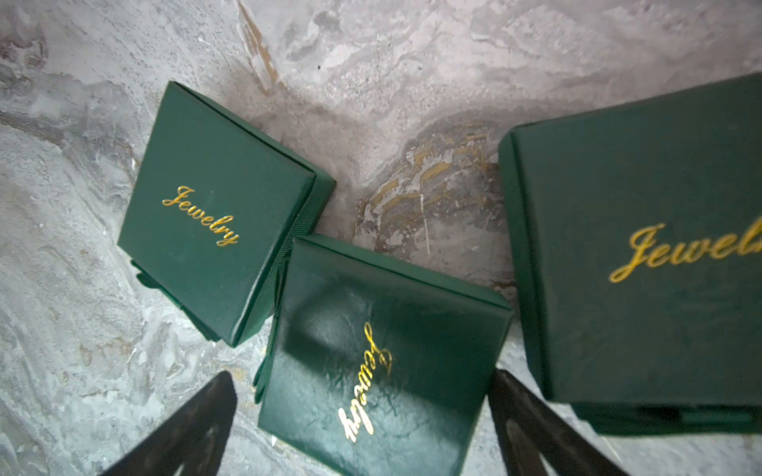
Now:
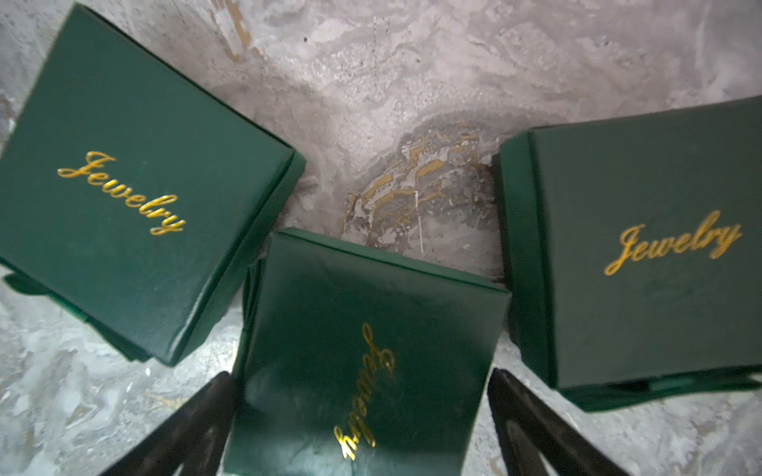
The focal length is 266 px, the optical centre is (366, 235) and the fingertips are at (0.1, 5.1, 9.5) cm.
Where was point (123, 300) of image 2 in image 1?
[201, 295]
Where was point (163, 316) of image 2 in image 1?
[226, 308]
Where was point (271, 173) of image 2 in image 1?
[298, 194]
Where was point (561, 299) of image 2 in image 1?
[555, 306]
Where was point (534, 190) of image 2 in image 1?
[520, 194]
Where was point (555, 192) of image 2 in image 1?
[543, 193]
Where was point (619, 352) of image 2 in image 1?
[632, 370]
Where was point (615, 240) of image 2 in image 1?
[623, 242]
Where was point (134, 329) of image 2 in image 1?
[209, 316]
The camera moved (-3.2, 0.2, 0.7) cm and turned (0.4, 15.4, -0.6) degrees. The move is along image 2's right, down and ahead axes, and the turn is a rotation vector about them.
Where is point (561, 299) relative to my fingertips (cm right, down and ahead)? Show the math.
In image 1: (555, 306)
Lens distortion: small
Corrected for the turn = (555, 306) rotated by (-0.4, -15.4, 0.6) degrees = (462, 300)
Shift in x = 462 - 561 = -99 px
Pixels from centre = 462 - 366 = 96 px
Depth = (focal length * move right - pixels from centre * move ahead) / shift = (266 * (-3.2) - 96 * 0.7) / (-99) = (-851.2 - 67.2) / (-99) = -918.4 / (-99) = 9.3 cm
Right of the camera ~ 6.9 cm
Down from the camera ~ 2.1 cm
From the fingertips = (right, down, depth) - fingertips = (6.9, 2.1, 9.3) - (0.1, 5.1, 9.5) = (6.8, -3.0, -0.2) cm
Between the fingers? no
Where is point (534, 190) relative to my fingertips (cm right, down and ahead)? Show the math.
In image 1: (520, 194)
Lens distortion: small
Corrected for the turn = (520, 194) rotated by (-0.4, -15.4, 0.6) degrees = (436, 201)
Shift in x = 436 - 534 = -98 px
Pixels from centre = 436 - 366 = 70 px
Depth = (focal length * move right - pixels from centre * move ahead) / shift = (266 * (-3.2) - 70 * 0.7) / (-98) = (-851.2 - 49) / (-98) = -900.2 / (-98) = 9.2 cm
Right of the camera ~ 5.8 cm
Down from the camera ~ -1.4 cm
From the fingertips = (right, down, depth) - fingertips = (5.8, -1.4, 9.2) - (0.1, 5.1, 9.5) = (5.7, -6.5, -0.3) cm
Between the fingers? no
